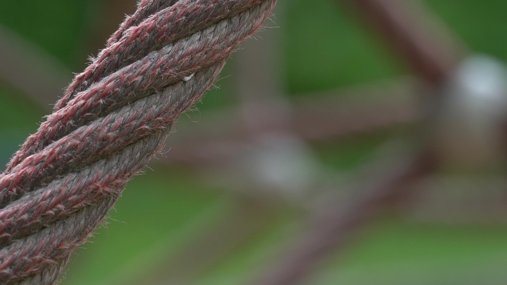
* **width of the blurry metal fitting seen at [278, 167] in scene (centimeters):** 5.0
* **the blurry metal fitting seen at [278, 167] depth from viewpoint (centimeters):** 50.1
